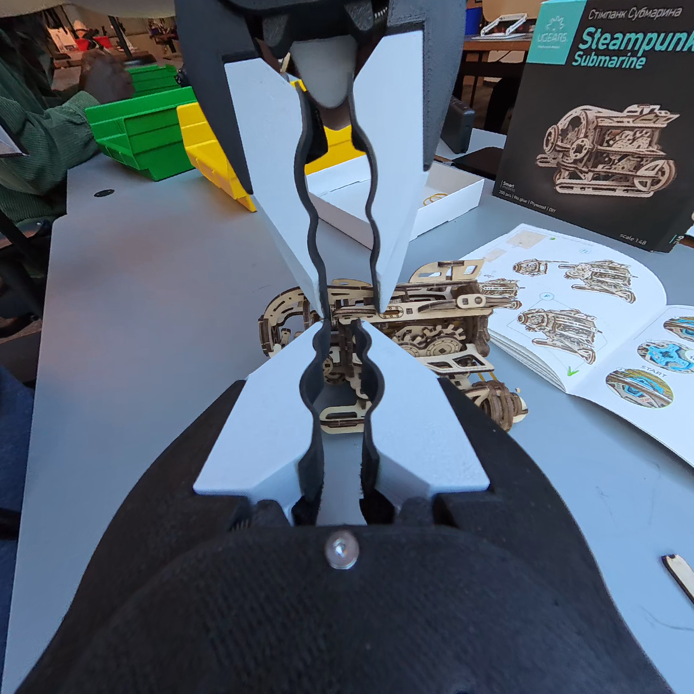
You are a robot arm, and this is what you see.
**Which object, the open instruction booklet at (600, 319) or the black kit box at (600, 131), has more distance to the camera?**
black kit box

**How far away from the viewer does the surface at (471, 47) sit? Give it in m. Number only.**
1.464

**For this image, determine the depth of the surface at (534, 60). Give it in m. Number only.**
0.288

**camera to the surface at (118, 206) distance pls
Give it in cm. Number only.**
48.9

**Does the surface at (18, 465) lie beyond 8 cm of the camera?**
yes

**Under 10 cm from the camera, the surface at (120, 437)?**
no

